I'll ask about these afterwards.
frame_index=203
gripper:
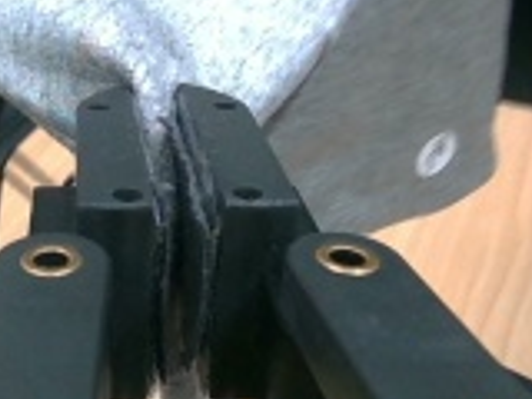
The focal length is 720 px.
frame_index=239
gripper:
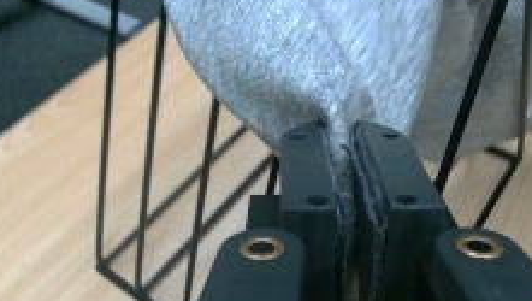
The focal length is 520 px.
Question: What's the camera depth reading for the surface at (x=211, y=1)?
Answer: 0.146 metres.

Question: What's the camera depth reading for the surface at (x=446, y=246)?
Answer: 0.072 metres.

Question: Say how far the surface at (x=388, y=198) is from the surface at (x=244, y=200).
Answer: 0.227 metres.

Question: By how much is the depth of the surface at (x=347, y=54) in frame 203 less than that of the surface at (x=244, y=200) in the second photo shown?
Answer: 0.118 metres.

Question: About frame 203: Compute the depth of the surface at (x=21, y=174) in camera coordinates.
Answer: 0.533 metres.

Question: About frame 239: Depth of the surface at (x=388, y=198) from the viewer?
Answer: 0.083 metres.

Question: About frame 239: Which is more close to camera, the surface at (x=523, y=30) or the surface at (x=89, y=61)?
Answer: The surface at (x=523, y=30).

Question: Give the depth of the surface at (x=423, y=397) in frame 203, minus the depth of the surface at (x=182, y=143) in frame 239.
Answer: -0.286 metres.

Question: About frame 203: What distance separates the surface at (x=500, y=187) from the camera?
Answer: 0.537 metres.

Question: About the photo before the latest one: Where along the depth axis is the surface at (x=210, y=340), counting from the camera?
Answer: 0.088 metres.

